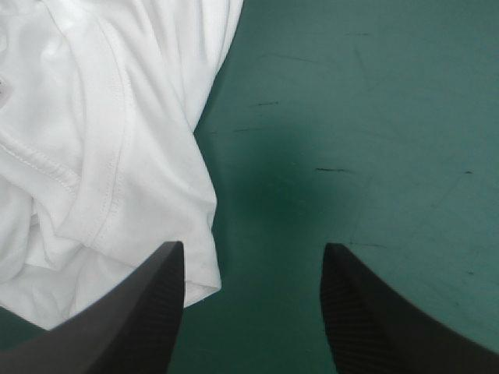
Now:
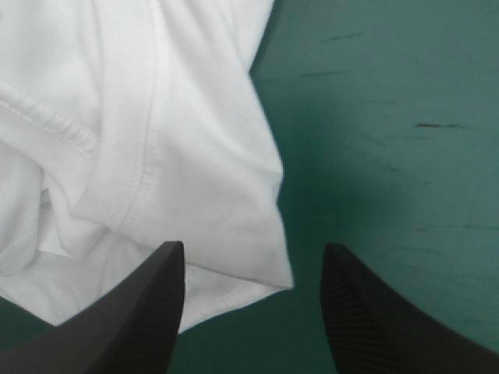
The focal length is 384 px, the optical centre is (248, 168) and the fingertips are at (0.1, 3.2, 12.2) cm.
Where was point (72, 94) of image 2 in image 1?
[61, 145]
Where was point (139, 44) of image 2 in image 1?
[113, 109]
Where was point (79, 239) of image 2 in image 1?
[60, 254]
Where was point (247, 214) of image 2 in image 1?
[188, 234]
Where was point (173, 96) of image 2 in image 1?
[136, 147]
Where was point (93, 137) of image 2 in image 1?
[75, 176]
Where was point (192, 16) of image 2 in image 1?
[153, 92]
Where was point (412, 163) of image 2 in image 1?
[312, 197]
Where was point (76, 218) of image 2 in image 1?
[59, 237]
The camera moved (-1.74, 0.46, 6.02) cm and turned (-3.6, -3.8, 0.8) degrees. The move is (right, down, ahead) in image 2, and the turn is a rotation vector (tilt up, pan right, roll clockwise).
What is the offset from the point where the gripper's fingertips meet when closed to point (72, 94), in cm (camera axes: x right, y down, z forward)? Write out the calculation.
In image 1: (61, 145)
Lens distortion: small
Without the rotation = (61, 145) rotated by (3.6, 3.8, -0.8) degrees = (90, 124)
Shift in y = 124 - 94 = 30 px
Pixels from centre = 124 - 168 = -44 px
Depth = (focal length * move down - pixels from centre * move ahead) / shift = (384 * 0.46 - (-44) * 6.02) / 30 = (176.64 - (-264.88)) / 30 = 441.52 / 30 = 14.7 cm
Right of the camera = (x - centre x) * depth / focal length = (72 - 248) * 14.7 / 384 = -6.7 cm
Down from the camera = (y - centre y) * depth / focal length = (94 - 168) * 14.7 / 384 = -2.8 cm
Offset = (right, down, depth) - fingertips = (-6.7, -2.8, 14.7) - (0.1, 3.2, 12.2) = (-6.8, -6.0, 2.5) cm
Between the fingers? no
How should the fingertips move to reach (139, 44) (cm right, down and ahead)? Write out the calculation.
In image 1: (113, 109)
Lens distortion: small
Without the rotation = (113, 109) rotated by (3.6, 3.8, -0.8) degrees = (139, 87)
Shift in y = 87 - 44 = 43 px
Pixels from centre = 87 - 168 = -81 px
Depth = (focal length * move down - pixels from centre * move ahead) / shift = (384 * 0.46 - (-81) * 6.02) / 43 = (176.64 - (-487.62)) / 43 = 664.26 / 43 = 15.4 cm
Right of the camera = (x - centre x) * depth / focal length = (139 - 248) * 15.4 / 384 = -4.4 cm
Down from the camera = (y - centre y) * depth / focal length = (44 - 168) * 15.4 / 384 = -5.0 cm
Offset = (right, down, depth) - fingertips = (-4.4, -5.0, 15.4) - (0.1, 3.2, 12.2) = (-4.5, -8.2, 3.2) cm
Between the fingers? no
